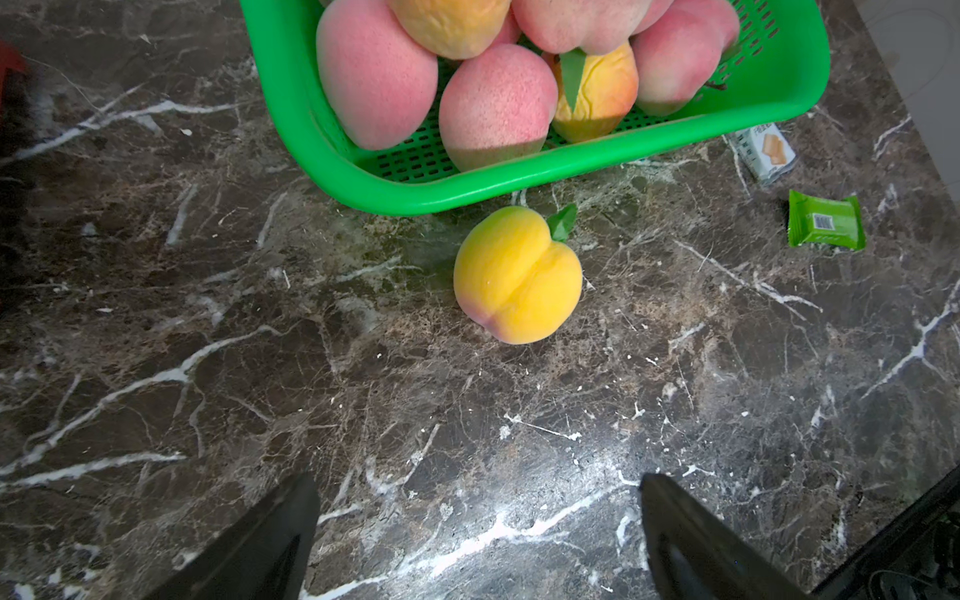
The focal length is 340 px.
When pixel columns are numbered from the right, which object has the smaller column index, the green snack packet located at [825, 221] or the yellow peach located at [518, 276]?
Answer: The green snack packet.
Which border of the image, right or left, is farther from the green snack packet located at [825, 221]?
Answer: Left.
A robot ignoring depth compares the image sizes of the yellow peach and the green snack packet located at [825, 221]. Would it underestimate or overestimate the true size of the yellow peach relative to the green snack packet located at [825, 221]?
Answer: Overestimate.
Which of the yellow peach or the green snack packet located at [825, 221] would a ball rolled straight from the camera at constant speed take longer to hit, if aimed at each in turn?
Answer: The green snack packet.
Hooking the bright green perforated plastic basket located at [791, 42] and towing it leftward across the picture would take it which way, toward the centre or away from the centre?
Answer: Toward the centre.
